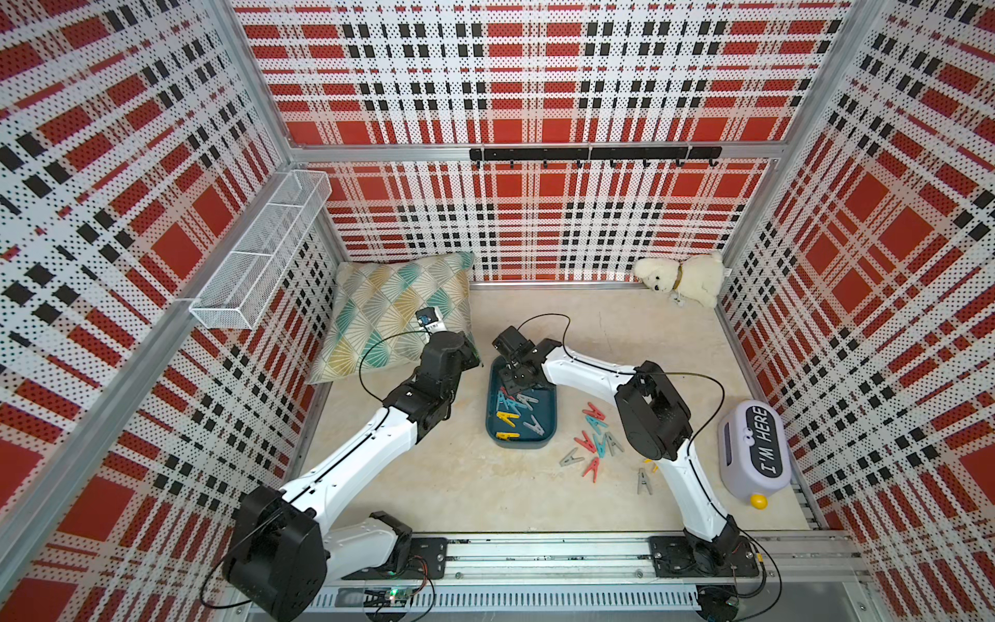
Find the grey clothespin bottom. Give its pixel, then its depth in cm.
(642, 478), 84.8 cm
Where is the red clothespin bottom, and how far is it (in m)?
(595, 465), 0.866 m
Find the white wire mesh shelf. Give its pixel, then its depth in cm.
(238, 293), 70.4 cm
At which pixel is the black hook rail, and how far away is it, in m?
(577, 155), 0.910 m
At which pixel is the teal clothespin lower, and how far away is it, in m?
(601, 448), 0.893 m
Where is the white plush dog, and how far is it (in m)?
(700, 280), 1.159 m
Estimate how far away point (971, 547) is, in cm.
56.8
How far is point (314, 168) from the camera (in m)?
0.957
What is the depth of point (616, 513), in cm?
81.2
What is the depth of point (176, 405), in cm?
62.6
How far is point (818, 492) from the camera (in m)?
0.860
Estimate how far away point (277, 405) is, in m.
0.890
